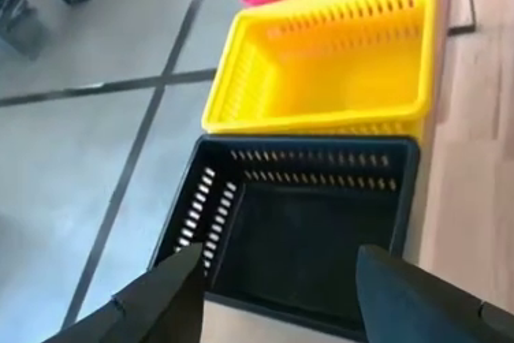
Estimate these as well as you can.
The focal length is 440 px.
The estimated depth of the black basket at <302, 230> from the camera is 11.9 inches.
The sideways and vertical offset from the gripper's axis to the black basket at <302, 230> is 1.0 inches to the right and 2.9 inches down.
